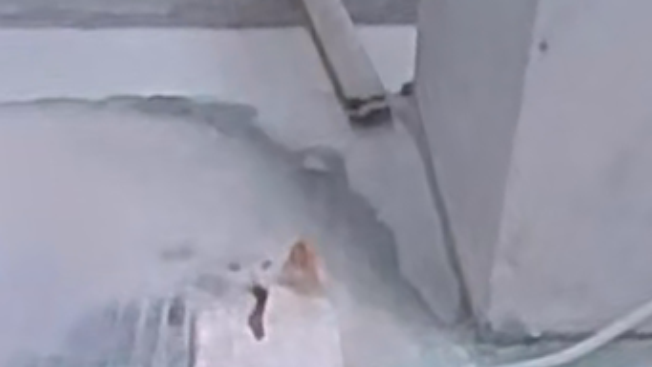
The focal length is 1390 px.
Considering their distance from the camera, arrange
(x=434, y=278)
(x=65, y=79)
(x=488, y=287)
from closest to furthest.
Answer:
(x=488, y=287) → (x=434, y=278) → (x=65, y=79)

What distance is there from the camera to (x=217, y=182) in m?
2.168

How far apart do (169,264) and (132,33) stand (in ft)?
2.188

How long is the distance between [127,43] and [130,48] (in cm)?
1.8

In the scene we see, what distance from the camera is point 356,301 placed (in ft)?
6.292

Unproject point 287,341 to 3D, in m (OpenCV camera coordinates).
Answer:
(-0.025, 0.100, 0.894)

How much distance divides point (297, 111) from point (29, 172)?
0.442 metres

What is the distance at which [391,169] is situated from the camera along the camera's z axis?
6.868 ft

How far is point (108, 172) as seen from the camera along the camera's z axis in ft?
7.215

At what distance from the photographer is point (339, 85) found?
2.195m

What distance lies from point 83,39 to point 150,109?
0.994 ft

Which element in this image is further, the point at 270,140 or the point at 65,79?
the point at 65,79

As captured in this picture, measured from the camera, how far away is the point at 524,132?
63.55 inches

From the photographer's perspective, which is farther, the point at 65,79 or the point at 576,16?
the point at 65,79

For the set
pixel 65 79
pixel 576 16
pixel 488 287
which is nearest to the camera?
pixel 576 16

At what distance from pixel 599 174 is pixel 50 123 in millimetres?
938

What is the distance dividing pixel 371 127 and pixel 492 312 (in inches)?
19.49

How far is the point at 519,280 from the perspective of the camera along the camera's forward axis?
67.75 inches

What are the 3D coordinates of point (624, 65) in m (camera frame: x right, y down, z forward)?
(0.325, -0.129, 1.556)

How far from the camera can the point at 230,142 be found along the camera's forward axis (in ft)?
7.101

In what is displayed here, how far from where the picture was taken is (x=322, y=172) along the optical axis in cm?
210.8

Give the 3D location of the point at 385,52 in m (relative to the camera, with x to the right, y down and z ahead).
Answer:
(0.106, -0.236, 2.524)
